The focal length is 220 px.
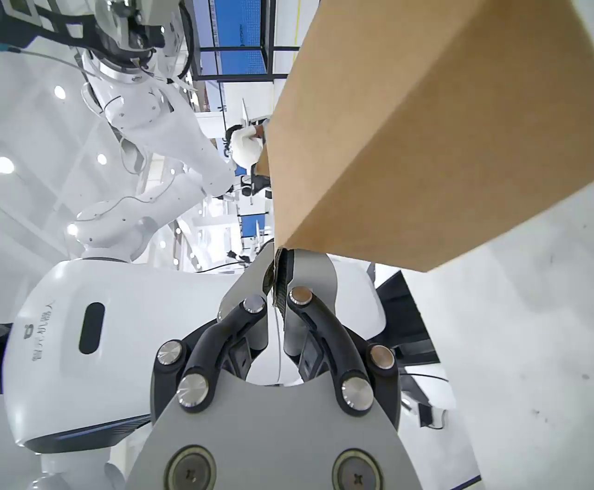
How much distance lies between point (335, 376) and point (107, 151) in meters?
5.563

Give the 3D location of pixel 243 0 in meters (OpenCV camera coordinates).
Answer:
(-0.507, -3.250, 2.734)

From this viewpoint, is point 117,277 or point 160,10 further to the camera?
point 117,277

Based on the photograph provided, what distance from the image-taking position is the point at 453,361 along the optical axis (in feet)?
0.769

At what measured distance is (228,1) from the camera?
2.708 metres

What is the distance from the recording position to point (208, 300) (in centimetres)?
37.9

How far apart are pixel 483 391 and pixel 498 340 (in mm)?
59

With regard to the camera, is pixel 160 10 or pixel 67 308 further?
pixel 67 308

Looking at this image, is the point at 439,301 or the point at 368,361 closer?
the point at 368,361

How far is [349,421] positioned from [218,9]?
426.0 cm

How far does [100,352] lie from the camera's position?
0.287 metres

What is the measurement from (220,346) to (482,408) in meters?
0.283

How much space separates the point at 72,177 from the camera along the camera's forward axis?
135.93 inches

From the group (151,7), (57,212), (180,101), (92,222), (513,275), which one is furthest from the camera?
(57,212)

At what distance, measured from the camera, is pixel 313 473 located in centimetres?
4.6

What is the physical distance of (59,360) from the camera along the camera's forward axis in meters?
0.267

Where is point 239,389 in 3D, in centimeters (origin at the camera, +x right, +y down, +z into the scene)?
(-1.2, 4.0, 6.1)

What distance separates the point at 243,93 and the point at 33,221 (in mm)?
3516

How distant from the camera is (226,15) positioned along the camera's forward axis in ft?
9.245

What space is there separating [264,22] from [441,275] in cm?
148.1

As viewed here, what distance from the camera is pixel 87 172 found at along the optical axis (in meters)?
3.734

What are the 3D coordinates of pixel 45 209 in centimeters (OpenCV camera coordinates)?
(-330.6, -48.3, 298.7)

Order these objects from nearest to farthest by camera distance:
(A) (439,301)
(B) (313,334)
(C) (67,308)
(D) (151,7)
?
(B) (313,334), (D) (151,7), (A) (439,301), (C) (67,308)
